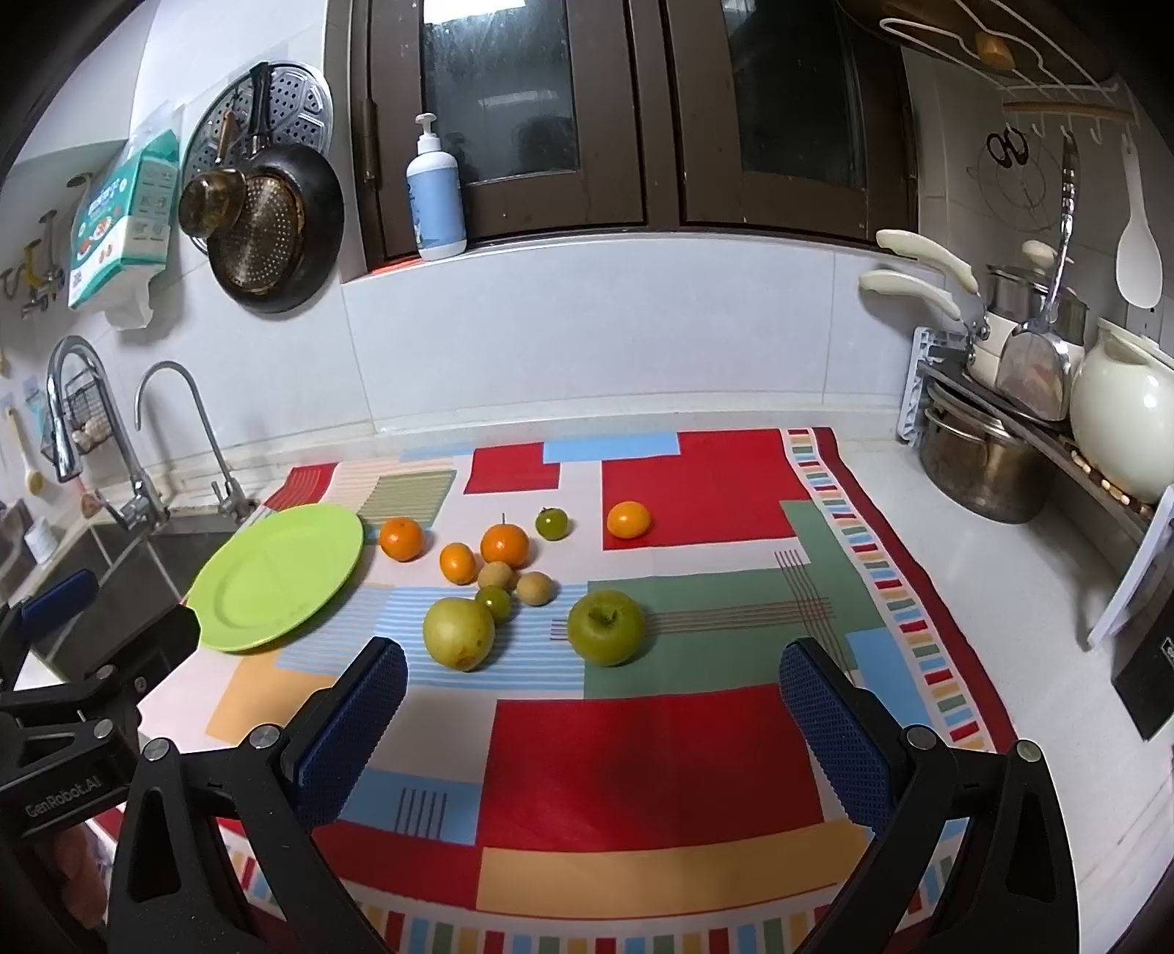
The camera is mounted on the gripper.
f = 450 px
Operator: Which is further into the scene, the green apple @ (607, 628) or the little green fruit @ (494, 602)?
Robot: The little green fruit
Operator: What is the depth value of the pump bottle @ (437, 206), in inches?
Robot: 16 in
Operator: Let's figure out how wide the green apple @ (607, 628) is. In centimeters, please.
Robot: 5 cm
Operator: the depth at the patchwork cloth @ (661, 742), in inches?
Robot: 9 in
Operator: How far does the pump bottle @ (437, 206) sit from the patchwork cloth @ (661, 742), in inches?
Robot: 21 in
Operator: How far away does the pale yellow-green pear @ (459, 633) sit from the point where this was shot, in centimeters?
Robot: 27 cm
